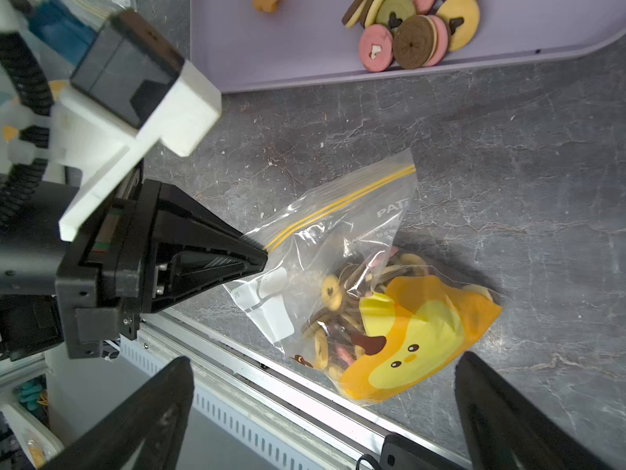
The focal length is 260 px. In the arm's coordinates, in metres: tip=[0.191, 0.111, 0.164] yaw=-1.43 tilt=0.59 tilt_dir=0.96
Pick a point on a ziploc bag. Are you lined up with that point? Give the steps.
Ziploc bag: pixel (364, 310)
Where the gripper would land: (373, 308)
Gap right in the image ≈ -0.005 m
Gap up in the image ≈ -0.002 m
Image right, in the arm's axes = (cos(yaw), sin(yaw)) = (cos(-1.43), sin(-1.43)) = (0.140, -0.990)
Image up, in the arm's axes = (-sin(yaw), cos(yaw)) = (0.990, 0.140)
Move = gap right × image right + gap up × image up = -0.005 × (0.140, -0.990) + (-0.002) × (0.990, 0.140) = (-0.003, 0.005) m
New position = tip + move = (0.191, 0.111) + (-0.003, 0.005) = (0.188, 0.116) m
Length of the move = √((-0.003)² + 0.005²) = 0.006 m
Lined up (within 0.02 m)? 0.006 < 0.02, so yes
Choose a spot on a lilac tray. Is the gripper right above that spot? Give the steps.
Lilac tray: pixel (254, 49)
Where the gripper would land: (373, 308)
Gap right in the image ≈ -0.154 m
Gap up in the image ≈ 0.212 m
Image right, in the arm's axes = (cos(yaw), sin(yaw)) = (cos(-1.43), sin(-1.43)) = (0.140, -0.990)
Image up, in the arm's axes = (-sin(yaw), cos(yaw)) = (0.990, 0.140)
Move = gap right × image right + gap up × image up = -0.154 × (0.140, -0.990) + 0.212 × (0.990, 0.140) = (0.188, 0.182) m
New position = tip + move = (0.191, 0.111) + (0.188, 0.182) = (0.379, 0.293) m
Length of the move = √(0.188² + 0.182²) = 0.262 m
Lined up (within 0.02 m)? 0.262 ≥ 0.02, so no
